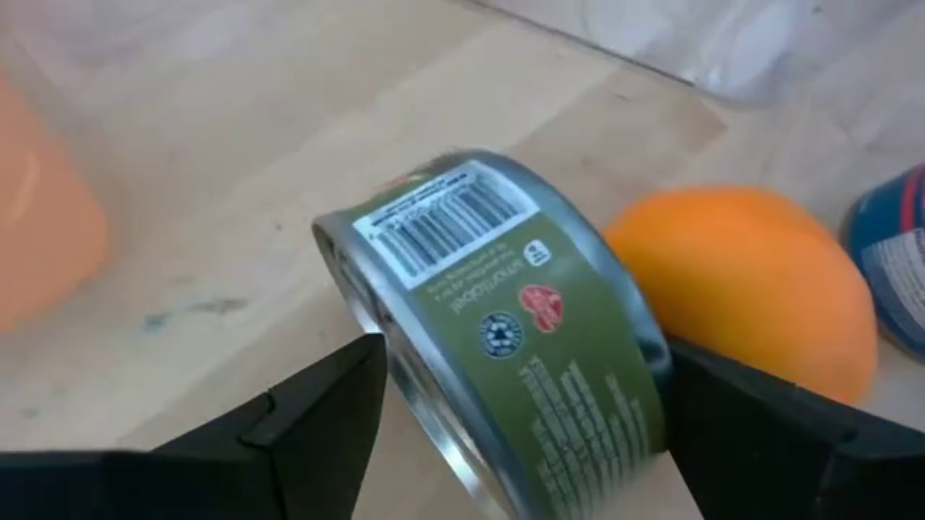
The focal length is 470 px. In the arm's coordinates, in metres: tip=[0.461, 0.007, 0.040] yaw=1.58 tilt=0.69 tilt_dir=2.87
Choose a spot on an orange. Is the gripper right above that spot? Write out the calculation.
Orange: at (752, 289)
Spot straight below the gripper: (509, 346)
Gap right in the picture ≈ 0.052 m
Gap up in the picture ≈ 0.012 m
Picture right, in the arm's axes = (cos(yaw), sin(yaw)) = (cos(1.58), sin(1.58)) = (-0.009, 1.000)
Picture up, in the arm's axes = (-sin(yaw), cos(yaw)) = (-1.000, -0.009)
Move = gap right × picture right + gap up × picture up = 0.052 × (-0.009, 1.000) + 0.012 × (-1.000, -0.009) = (-0.012, 0.052) m
Target = tip + move = (0.461, 0.007) + (-0.012, 0.052) = (0.449, 0.059) m
Distance to move = √((-0.012)² + 0.052²) = 0.053 m
Lined up (within 0.02 m)? 0.053 ≥ 0.02, so no
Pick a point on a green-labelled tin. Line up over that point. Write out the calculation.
Green-labelled tin: at (492, 325)
Spot straight below the gripper: (509, 346)
Gap right in the picture ≈ -0.014 m
Gap up in the picture ≈ -0.002 m
Picture right, in the arm's axes = (cos(yaw), sin(yaw)) = (cos(1.58), sin(1.58)) = (-0.009, 1.000)
Picture up, in the arm's axes = (-sin(yaw), cos(yaw)) = (-1.000, -0.009)
Move = gap right × picture right + gap up × picture up = -0.014 × (-0.009, 1.000) + (-0.002) × (-1.000, -0.009) = (0.002, -0.014) m
Target = tip + move = (0.461, 0.007) + (0.002, -0.014) = (0.463, -0.007) m
Distance to move = √(0.002² + (-0.014)²) = 0.014 m
Lined up to begin with (within 0.02 m)? 0.014 < 0.02, so yes
